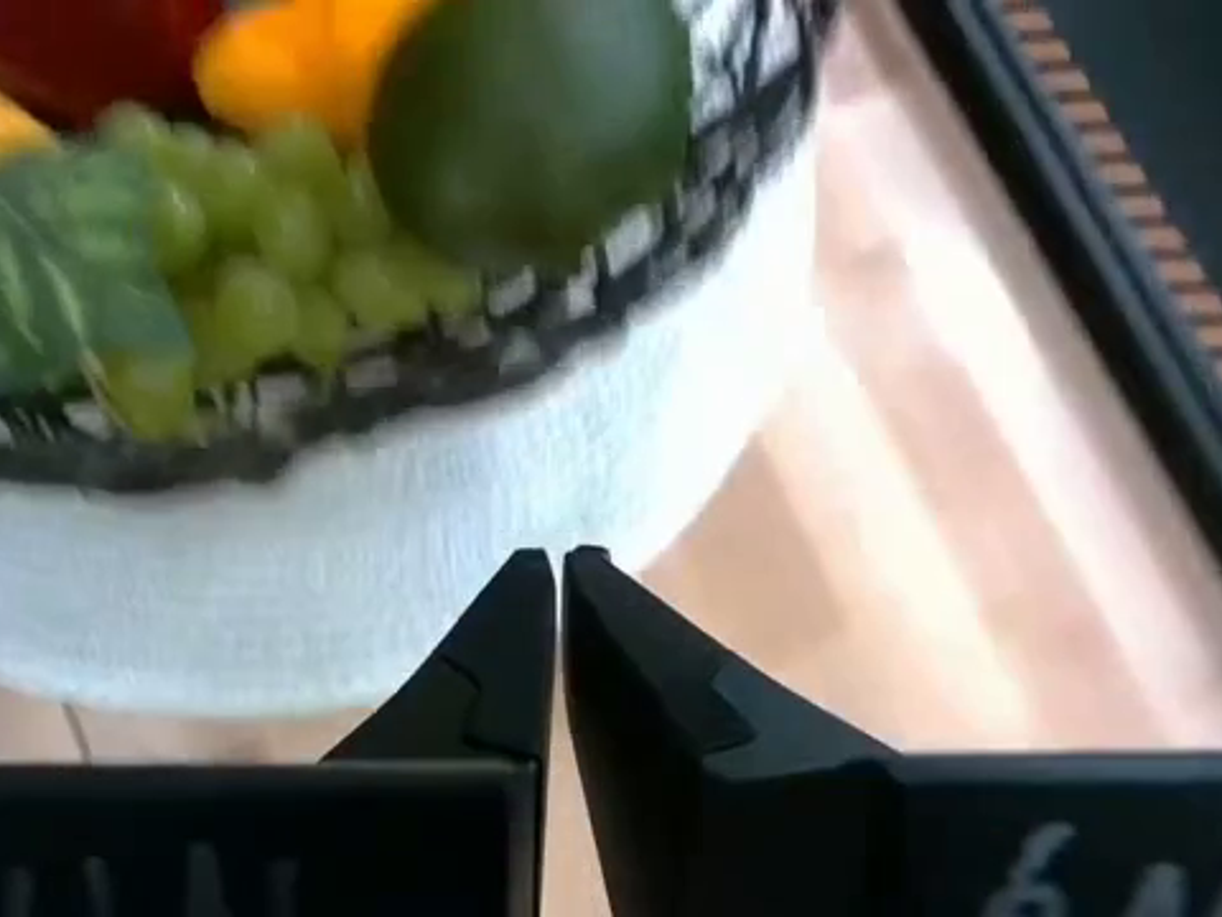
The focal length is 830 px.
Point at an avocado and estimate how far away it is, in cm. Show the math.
Location: (530, 118)
Edges: (367, 135), (688, 135)
Size in the image = 688 − 367 = 321 px
Actual size ≈ 6.7 cm
Distance = focal length × actual size ÷ size in the image = 830 × 6.7 ÷ 321 = 17.3 cm
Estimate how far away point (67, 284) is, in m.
0.16
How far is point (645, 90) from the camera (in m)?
0.16
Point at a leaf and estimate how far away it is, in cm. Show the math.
Location: (49, 301)
Edges: (23, 155), (66, 383)
Size in the image = √((66 − 23)² + (383 − 155)²) = 232 px
Actual size ≈ 4.6 cm
Distance = focal length × actual size ÷ size in the image = 830 × 4.6 ÷ 232 = 16.5 cm
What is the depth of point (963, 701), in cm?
26.2
